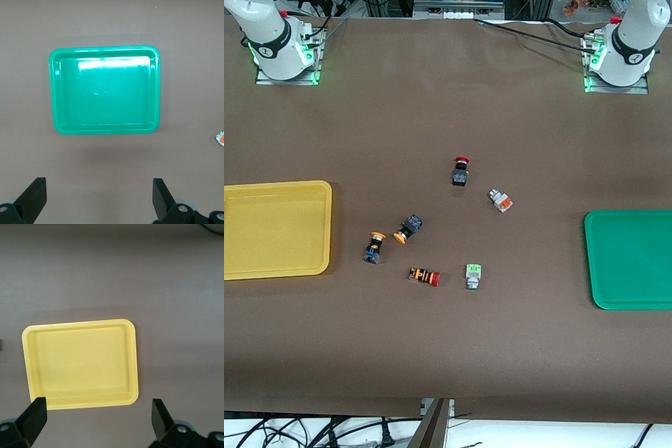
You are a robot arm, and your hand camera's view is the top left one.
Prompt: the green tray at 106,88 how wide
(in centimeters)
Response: ~33.2 centimeters.

